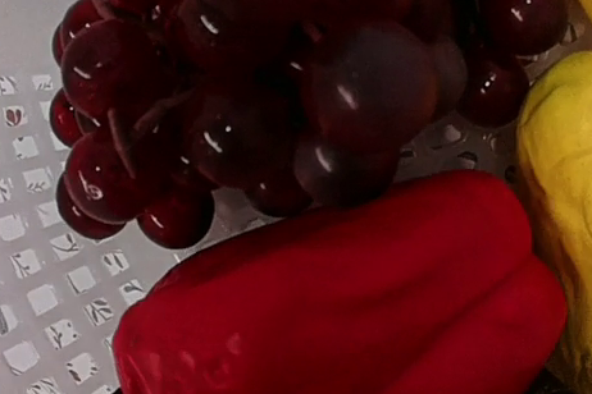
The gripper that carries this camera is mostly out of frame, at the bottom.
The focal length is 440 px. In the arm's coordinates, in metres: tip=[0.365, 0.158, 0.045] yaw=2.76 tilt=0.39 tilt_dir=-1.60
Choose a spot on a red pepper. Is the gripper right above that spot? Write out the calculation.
Red pepper: at (370, 334)
Where the gripper would land: (353, 314)
Offset right in the picture: about 0.010 m
Offset up in the picture: about 0.027 m (measured parallel to the ground, though from here the point appears below the landing spot)
Picture right, in the arm's axes = (cos(yaw), sin(yaw)) = (cos(2.76), sin(2.76)) = (-0.928, 0.372)
Picture up, in the arm's axes = (-sin(yaw), cos(yaw)) = (-0.372, -0.928)
Move = offset right * picture right + offset up * picture up = 0.010 * (-0.928, 0.372) + 0.027 * (-0.372, -0.928) = (-0.019, -0.021) m
New position = tip + move = (0.365, 0.158) + (-0.019, -0.021) = (0.346, 0.137) m
Distance to move = sqrt((-0.019)^2 + (-0.021)^2) = 0.028 m
Lined up (within 0.02 m)? 0.028 >= 0.02, so no
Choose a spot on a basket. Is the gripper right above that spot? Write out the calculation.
Basket: at (23, 299)
Where the gripper would land: (353, 314)
Offset right in the picture: about -0.146 m
Offset up in the picture: about -0.013 m (measured parallel to the ground, though from here the point appears above the landing spot)
Picture right, in the arm's axes = (cos(yaw), sin(yaw)) = (cos(2.76), sin(2.76)) = (-0.928, 0.372)
Picture up, in the arm's axes = (-sin(yaw), cos(yaw)) = (-0.372, -0.928)
Move = offset right * picture right + offset up * picture up = -0.146 * (-0.928, 0.372) + (-0.013) * (-0.372, -0.928) = (0.140, -0.042) m
New position = tip + move = (0.365, 0.158) + (0.140, -0.042) = (0.505, 0.116) m
Distance to move = sqrt(0.140^2 + (-0.042)^2) = 0.146 m
Lined up (within 0.02 m)? 0.146 >= 0.02, so no
